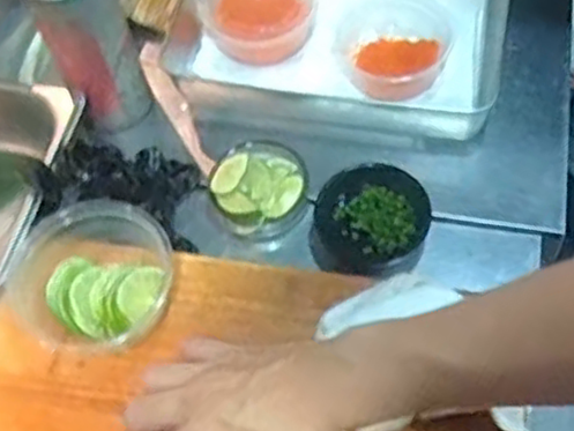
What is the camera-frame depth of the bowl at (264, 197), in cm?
65.9
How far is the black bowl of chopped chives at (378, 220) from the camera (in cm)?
62.9
